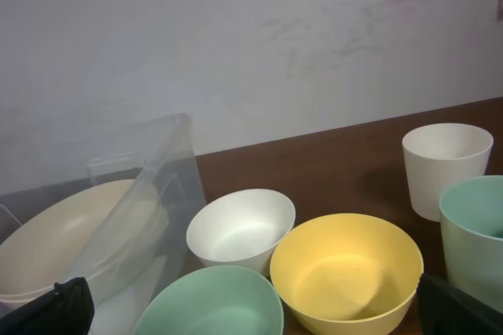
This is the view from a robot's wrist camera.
Q1. What distance separates the white bowl near (236,229) from the camera?
A: 71.9 centimeters
B: 40.2 centimeters
A1. B

Q2. In the real world, how wide is the yellow bowl near (346,261)?
A: 6.8 centimeters
B: 11.7 centimeters
A2. B

